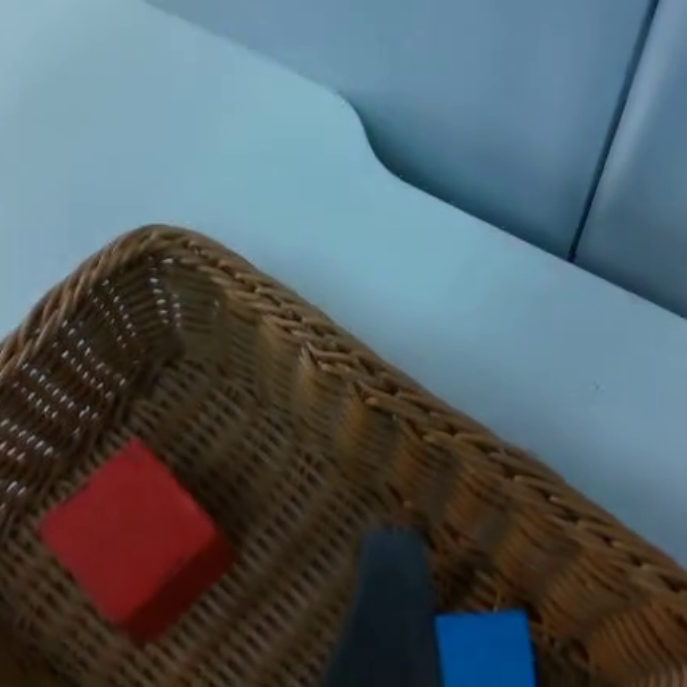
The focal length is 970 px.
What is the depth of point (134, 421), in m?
0.419
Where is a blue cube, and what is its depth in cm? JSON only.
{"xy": [485, 651], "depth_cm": 31.7}
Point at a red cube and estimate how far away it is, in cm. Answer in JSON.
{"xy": [131, 534], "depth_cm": 34.8}
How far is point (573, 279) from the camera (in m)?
0.438
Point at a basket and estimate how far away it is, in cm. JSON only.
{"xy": [268, 322], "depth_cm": 38.2}
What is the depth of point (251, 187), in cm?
47.5
